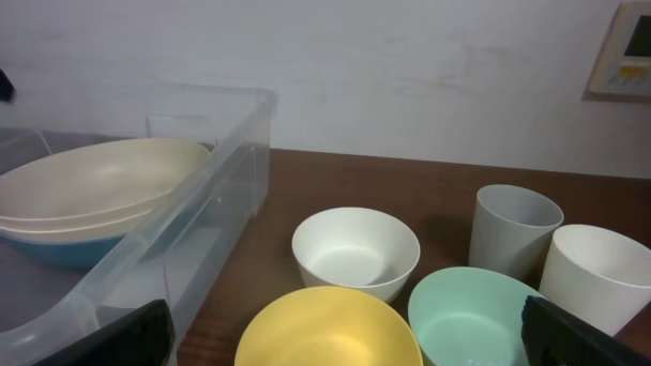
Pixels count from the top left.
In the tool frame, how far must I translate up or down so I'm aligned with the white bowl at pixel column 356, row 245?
The up/down offset of the white bowl at pixel column 356, row 245 from the tool axis, in gripper coordinates, is 141 mm down.
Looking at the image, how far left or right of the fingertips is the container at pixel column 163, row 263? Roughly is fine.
It's 110 mm to the left.
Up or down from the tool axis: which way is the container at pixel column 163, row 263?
In the tool frame, the vertical direction toward the container at pixel column 163, row 263 is down.
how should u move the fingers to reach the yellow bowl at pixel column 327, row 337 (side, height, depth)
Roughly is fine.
11 mm to the left, 151 mm down and 133 mm forward from the fingertips.
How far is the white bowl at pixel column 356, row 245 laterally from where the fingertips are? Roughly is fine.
Should be 16 mm to the right.
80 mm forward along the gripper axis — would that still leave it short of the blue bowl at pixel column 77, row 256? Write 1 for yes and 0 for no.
1
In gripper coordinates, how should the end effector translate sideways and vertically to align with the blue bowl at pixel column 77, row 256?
To center the blue bowl at pixel column 77, row 256 on the tool axis, the gripper moves 225 mm to the left and 101 mm down.
